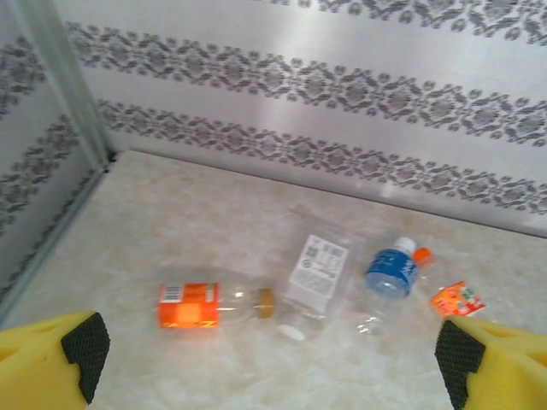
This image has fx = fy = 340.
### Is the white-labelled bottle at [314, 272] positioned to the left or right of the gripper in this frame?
Going by the photo, right.

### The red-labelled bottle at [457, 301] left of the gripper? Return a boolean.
False

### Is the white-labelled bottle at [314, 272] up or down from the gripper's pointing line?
The gripper should go down.

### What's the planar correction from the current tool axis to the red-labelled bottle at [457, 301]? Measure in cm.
The gripper should go 25.4 centimetres right and 23.9 centimetres down.

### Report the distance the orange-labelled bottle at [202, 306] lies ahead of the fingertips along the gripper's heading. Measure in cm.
Still 26.0 centimetres.

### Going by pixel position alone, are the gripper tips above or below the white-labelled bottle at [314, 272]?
The gripper tips appear below the white-labelled bottle at [314, 272] in the image.

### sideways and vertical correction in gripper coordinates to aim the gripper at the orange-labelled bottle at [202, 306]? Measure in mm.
Shift 87 millimetres left and 229 millimetres down.

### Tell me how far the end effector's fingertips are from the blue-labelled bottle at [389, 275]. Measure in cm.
41.1 centimetres.

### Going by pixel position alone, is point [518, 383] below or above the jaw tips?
In the photo, point [518, 383] is below the jaw tips.

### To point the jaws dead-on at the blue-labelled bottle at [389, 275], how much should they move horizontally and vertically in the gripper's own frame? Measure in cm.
It's 16.5 centimetres right and 21.6 centimetres down.

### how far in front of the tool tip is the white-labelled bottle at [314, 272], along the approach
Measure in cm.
Something like 31.4 centimetres.

